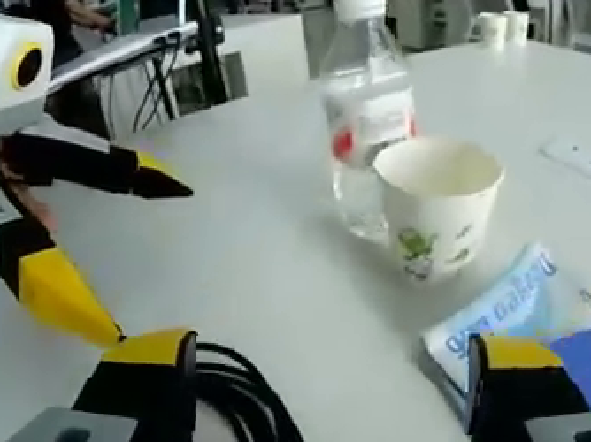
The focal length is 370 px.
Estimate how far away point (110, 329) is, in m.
0.111
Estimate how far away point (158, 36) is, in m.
0.473
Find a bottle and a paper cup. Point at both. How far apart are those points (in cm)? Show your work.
Bottle: pixel (367, 85), depth ≈ 21.9 cm
Paper cup: pixel (437, 182), depth ≈ 22.6 cm
Gap in the image plane ≈ 7.4 cm
Depth gap = 22.6 - 21.9 = 0.7 cm
Total distance = sqrt(gap in the image plane^2 + depth gap^2) = sqrt(7.4^2 + 0.7^2) = 7.4 cm
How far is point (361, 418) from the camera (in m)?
0.154
